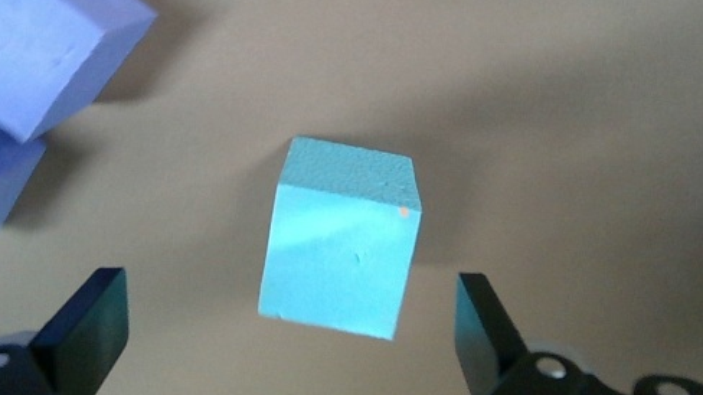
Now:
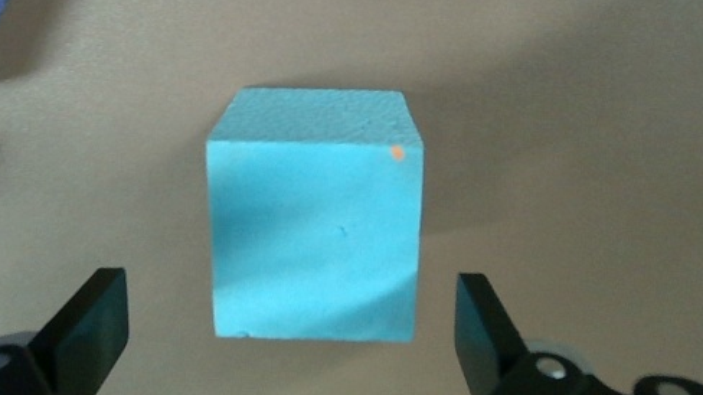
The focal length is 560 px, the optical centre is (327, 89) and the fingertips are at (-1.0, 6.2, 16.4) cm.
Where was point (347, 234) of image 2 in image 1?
[360, 260]
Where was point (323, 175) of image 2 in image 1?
[350, 218]
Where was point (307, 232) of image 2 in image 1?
[333, 255]
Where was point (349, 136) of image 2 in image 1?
[372, 194]
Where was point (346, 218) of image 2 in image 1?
[361, 250]
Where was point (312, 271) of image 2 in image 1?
[331, 282]
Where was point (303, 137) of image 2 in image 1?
[341, 190]
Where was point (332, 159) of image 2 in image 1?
[358, 209]
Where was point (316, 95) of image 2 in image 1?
[349, 152]
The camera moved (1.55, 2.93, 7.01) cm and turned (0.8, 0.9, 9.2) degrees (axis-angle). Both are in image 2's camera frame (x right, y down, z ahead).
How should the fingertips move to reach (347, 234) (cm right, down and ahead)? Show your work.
Same point in image 1: (360, 260)
Lens distortion: small
Corrected for the turn = (360, 260) rotated by (-0.8, -0.9, -9.2) degrees = (379, 262)
Shift in x = 379 - 347 = 32 px
Pixels from centre = 379 - 327 = 52 px
Depth = (focal length · move right - pixels from centre · move ahead) / shift = (560 · 1.55 - 52 · 7.01) / 32 = (868 - 364.52) / 32 = 503.48 / 32 = 15.7 cm
Right of the camera = (x - centre x) · depth / focal length = (347 - 327) · 15.7 / 560 = 0.6 cm
Down from the camera = (y - centre y) · depth / focal length = (234 - 89) · 15.7 / 560 = 4.1 cm
Offset = (right, down, depth) - fingertips = (0.6, 4.1, 15.7) - (-1.0, 6.2, 16.4) = (1.6, -2.1, -0.7) cm
Would closing now pinch that exact spot? no
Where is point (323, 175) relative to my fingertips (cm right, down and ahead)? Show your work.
Same point in image 1: (350, 218)
Lens distortion: small
Corrected for the turn = (350, 218) rotated by (-0.8, -0.9, -9.2) degrees = (362, 221)
Shift in y = 221 - 175 = 46 px
Pixels from centre = 221 - 89 = 132 px
Depth = (focal length · move down - pixels from centre · move ahead) / shift = (560 · 2.93 - 132 · 7.01) / 46 = (1640.8 - 925.32) / 46 = 715.48 / 46 = 15.6 cm
Right of the camera = (x - centre x) · depth / focal length = (323 - 327) · 15.6 / 560 = -0.1 cm
Down from the camera = (y - centre y) · depth / focal length = (175 - 89) · 15.6 / 560 = 2.4 cm
Offset = (right, down, depth) - fingertips = (-0.1, 2.4, 15.6) - (-1.0, 6.2, 16.4) = (0.9, -3.8, -0.8) cm
Would closing now pinch that exact spot? no
